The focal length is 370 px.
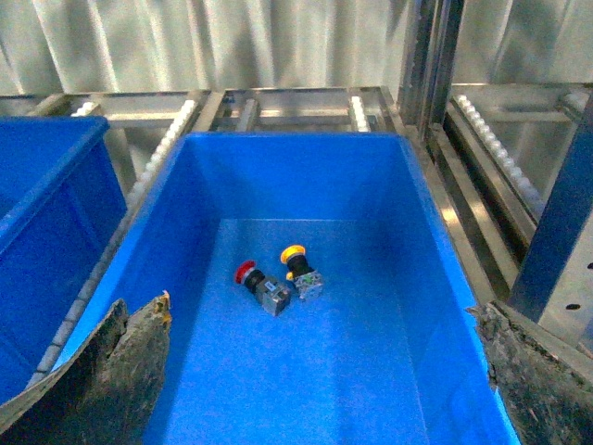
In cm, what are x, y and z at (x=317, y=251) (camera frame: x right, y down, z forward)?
(3.4, 4.1, 60.9)

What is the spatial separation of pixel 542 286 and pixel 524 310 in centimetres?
4.3

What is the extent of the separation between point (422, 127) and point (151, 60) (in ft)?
2.667

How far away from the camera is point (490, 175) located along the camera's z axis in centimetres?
77.9

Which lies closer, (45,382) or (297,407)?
(45,382)

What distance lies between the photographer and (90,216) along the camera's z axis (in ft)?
1.895

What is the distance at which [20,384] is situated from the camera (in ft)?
1.407

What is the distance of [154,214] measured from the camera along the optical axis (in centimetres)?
43.9

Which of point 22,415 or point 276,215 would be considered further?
point 276,215

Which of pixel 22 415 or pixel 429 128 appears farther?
pixel 429 128

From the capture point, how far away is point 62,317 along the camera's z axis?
50.9 cm

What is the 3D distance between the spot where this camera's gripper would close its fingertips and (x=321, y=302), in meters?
0.439

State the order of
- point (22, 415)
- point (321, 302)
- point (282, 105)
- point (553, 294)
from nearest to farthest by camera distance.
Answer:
1. point (22, 415)
2. point (553, 294)
3. point (321, 302)
4. point (282, 105)

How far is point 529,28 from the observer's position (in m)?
1.048

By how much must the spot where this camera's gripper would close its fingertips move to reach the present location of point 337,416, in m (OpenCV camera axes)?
(0.038, 0.189, 0.309)

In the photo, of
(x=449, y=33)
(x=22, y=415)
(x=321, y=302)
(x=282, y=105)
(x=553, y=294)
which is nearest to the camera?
(x=22, y=415)

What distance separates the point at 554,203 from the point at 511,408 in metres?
0.319

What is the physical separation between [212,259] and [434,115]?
0.701 meters

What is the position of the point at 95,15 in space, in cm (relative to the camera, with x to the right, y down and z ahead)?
(-57.2, -60.3, 104.1)

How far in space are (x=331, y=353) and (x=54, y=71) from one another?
3.991 ft

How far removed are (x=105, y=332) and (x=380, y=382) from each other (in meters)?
0.416

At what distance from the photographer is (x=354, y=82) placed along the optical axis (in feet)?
3.637

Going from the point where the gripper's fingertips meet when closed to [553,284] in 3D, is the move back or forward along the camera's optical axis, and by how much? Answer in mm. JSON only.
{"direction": "forward", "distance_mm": 240}

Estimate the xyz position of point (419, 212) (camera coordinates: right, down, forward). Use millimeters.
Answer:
(149, -17, 448)

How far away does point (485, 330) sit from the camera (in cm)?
9.7

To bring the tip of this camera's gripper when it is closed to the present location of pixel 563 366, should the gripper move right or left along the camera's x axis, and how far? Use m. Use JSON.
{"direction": "right", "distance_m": 0.045}

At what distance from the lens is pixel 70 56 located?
43.43 inches
